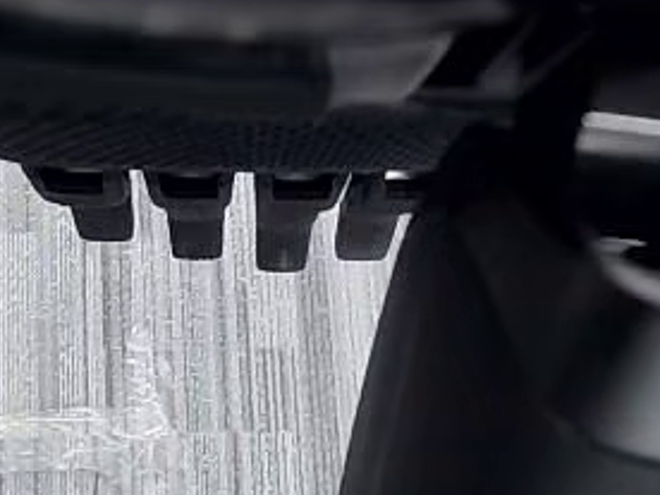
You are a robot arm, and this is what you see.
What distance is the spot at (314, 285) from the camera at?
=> I'd estimate 65.9 centimeters.
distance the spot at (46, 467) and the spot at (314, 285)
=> I get 28.3 centimeters.
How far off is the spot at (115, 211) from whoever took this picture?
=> That's 12.1 centimeters.
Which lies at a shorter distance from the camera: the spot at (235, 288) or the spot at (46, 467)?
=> The spot at (46, 467), it seems.
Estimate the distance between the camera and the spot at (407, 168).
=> Approximately 7.6 centimeters.
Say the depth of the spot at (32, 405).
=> Estimated at 53.9 centimeters.
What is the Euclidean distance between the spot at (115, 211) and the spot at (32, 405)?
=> My estimate is 48.3 centimeters.
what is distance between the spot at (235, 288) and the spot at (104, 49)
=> About 58.6 centimeters.
